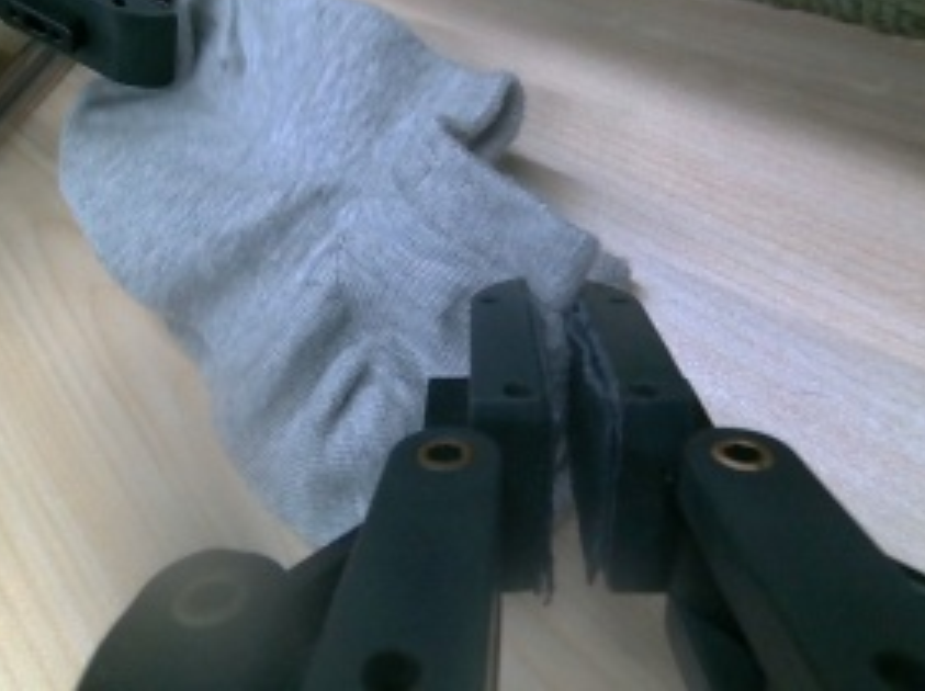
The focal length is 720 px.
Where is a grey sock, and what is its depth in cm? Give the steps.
Position in the image: (301, 212)
Edge pixels: (183, 337), (472, 73)
Span in the image = √((472 − 183)² + (337 − 73)²) = 391 px
Real span ≈ 7.6 cm
Depth = focal length × real span ÷ span in the image = 720 × 7.6 ÷ 391 = 14.0 cm
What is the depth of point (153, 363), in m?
0.160
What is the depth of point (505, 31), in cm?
16.3
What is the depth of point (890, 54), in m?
0.125
